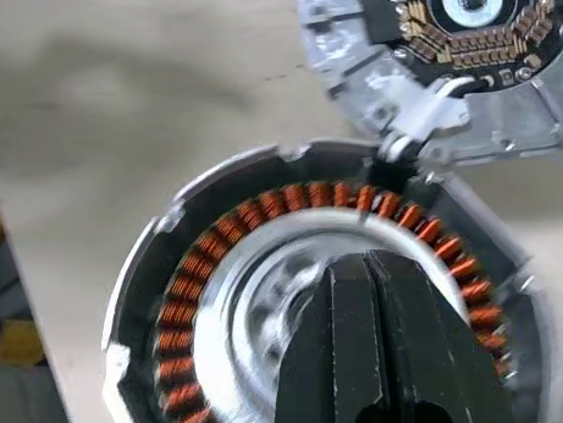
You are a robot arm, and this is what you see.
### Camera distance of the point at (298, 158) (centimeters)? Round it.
12

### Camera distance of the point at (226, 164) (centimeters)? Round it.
12

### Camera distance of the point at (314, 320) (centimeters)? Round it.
7

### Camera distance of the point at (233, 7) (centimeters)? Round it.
19

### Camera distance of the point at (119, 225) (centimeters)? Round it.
15

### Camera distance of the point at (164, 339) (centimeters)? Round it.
11

